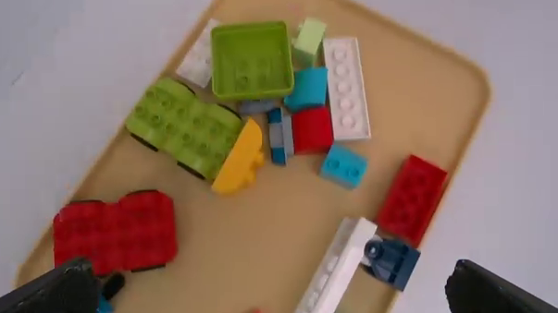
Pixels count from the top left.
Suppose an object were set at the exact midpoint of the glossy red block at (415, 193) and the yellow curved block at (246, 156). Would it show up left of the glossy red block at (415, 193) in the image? yes
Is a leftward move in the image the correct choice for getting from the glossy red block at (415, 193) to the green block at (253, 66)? yes
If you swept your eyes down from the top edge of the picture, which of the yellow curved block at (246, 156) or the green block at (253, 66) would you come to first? the green block
